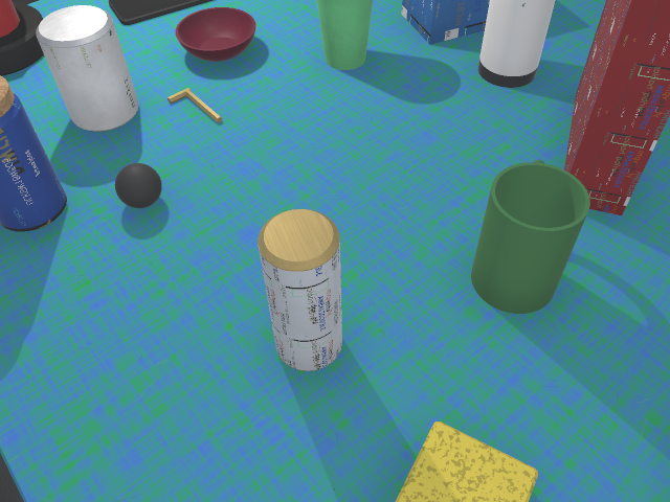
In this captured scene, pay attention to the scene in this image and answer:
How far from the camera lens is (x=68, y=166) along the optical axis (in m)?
0.653

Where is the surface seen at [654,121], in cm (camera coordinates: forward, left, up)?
(51.1, -25.8, 10.4)

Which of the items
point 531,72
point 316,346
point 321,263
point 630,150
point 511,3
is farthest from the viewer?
point 531,72

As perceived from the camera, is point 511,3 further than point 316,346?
Yes

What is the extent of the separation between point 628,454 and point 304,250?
27.3 cm

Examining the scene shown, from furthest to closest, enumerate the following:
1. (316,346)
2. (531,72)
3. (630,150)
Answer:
(531,72)
(630,150)
(316,346)

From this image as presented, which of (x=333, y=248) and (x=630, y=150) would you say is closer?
(x=333, y=248)

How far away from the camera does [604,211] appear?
1.954 ft

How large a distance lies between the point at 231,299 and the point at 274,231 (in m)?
0.150

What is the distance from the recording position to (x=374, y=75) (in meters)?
0.744

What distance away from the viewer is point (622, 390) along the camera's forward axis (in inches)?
18.86

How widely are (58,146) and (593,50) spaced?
56.2cm

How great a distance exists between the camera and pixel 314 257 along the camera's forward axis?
39.5 centimetres

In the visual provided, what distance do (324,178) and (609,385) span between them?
32.0 cm

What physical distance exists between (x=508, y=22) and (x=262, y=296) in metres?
0.392

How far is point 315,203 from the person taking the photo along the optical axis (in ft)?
2.009

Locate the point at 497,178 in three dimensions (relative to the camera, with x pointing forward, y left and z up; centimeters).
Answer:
(48.1, -12.4, 5.5)

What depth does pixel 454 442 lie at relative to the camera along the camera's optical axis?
42.5 centimetres

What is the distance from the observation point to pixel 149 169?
1.943 ft

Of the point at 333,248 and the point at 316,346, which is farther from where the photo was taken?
the point at 316,346

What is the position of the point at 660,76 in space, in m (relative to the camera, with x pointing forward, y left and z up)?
(0.483, -0.247, 0.133)

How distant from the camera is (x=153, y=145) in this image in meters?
0.672

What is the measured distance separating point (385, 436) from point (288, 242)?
0.165m
